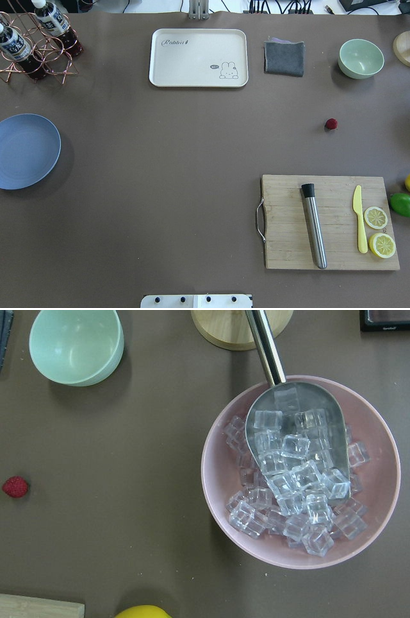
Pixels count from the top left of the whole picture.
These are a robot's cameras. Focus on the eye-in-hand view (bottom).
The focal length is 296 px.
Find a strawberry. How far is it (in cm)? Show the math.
Location: (16, 486)
Opposite edges: (8, 479), (24, 495)
Span in the image = √((24 - 8)² + (495 - 479)²) = 23 px
True span ≈ 3.2 cm
Depth = focal length · true span / span in the image = 296 · 3.2 / 23 = 41.2 cm
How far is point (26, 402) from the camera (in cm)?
46.7
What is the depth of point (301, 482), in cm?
31.0
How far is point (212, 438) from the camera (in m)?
0.33
